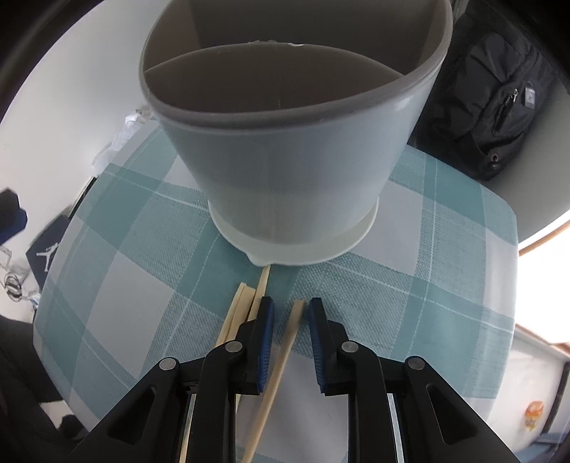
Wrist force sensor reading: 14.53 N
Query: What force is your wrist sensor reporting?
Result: 14.53 N
Query: How far away does the holder at pixel (292, 150) sit from the point where this was shot (cm)? Round it. Return JSON.
Result: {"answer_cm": 5}
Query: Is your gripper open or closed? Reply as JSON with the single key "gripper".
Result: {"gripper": "open"}
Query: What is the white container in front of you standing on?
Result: The white container is on the round table covered with a checked cloth.
Query: Depth to the surface at (346, 114), please. (in cm) Round it. Return JSON.
Result: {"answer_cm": 4}
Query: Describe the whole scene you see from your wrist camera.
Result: A white container with a divided inside stands on a round table covered with a teal and white checked cloth. Several thin wooden sticks lie on the cloth in front of it, near the black gripper fingers at the bottom of the view. A black backpack is visible in the background at the upper right.
